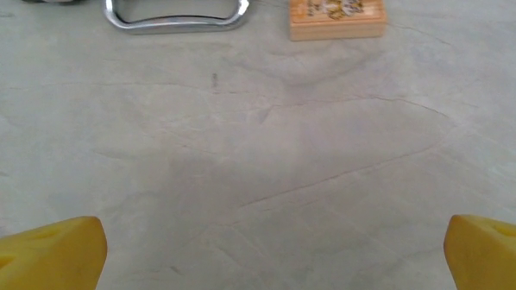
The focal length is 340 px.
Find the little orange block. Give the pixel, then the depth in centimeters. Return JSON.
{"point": [336, 15], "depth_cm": 21}

